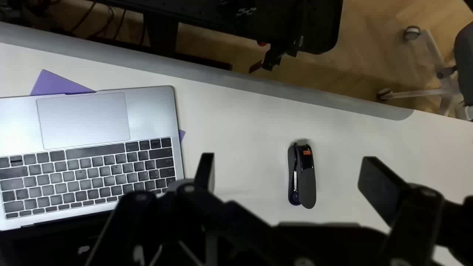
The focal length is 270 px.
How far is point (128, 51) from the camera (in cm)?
48.3
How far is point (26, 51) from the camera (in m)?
0.45
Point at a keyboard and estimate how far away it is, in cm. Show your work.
Pixel: (56, 180)
Opposite edges: (83, 147), (91, 204)
Span in pixels = √((91 - 83)² + (204 - 147)²) = 58 px
True span ≈ 10.1 cm
Distance = focal length · true span / span in pixels = 270 · 10.1 / 58 = 47.0 cm
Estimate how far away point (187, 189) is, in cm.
11.4
